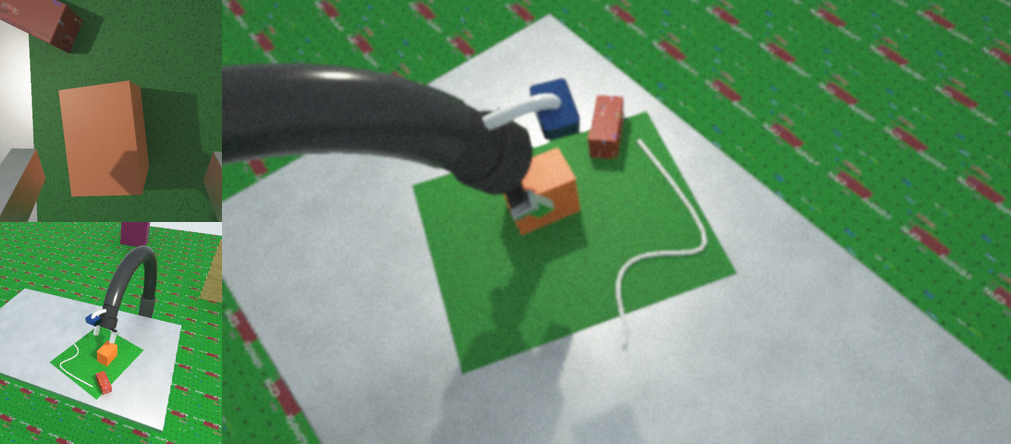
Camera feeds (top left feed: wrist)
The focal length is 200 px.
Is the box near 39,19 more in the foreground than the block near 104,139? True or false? false
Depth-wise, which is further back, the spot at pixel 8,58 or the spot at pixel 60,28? the spot at pixel 8,58
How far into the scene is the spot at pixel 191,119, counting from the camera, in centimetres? 18.9 cm
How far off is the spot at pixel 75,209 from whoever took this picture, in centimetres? 22.5 cm
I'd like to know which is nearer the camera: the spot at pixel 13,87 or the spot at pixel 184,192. the spot at pixel 184,192
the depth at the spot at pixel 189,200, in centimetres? 19.3 cm
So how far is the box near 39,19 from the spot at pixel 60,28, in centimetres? 2.0 cm
